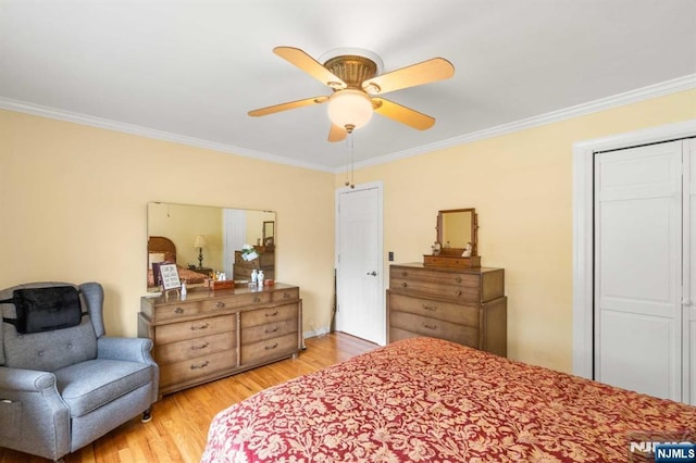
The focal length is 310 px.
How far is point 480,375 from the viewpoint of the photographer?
5.04 ft

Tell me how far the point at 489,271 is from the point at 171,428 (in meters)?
2.78

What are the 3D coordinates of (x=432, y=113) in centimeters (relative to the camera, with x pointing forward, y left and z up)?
(262, -71, 100)

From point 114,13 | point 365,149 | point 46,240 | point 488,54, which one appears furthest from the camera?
point 365,149

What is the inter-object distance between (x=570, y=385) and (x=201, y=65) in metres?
2.63

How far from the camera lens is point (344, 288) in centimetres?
451

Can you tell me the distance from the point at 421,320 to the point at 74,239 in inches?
124

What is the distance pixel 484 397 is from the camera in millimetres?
1314

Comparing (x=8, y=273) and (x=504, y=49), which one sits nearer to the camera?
(x=504, y=49)

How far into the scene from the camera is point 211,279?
3.41 meters

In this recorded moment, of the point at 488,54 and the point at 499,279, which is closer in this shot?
the point at 488,54

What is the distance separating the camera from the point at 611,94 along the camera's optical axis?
2.25 m

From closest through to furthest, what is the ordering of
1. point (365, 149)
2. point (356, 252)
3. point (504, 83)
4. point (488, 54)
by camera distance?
point (488, 54) → point (504, 83) → point (365, 149) → point (356, 252)

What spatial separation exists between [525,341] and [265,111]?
285cm

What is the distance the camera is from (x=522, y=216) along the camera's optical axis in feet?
9.25

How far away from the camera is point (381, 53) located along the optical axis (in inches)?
68.8

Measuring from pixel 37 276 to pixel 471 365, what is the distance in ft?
10.9

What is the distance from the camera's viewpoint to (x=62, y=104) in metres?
2.47

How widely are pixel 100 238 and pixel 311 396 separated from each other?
262 centimetres

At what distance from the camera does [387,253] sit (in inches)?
155

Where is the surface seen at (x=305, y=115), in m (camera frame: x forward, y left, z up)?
(2.65, 0.37, 0.99)

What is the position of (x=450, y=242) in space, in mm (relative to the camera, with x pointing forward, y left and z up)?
(3305, -1095, -122)

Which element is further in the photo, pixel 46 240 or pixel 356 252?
pixel 356 252
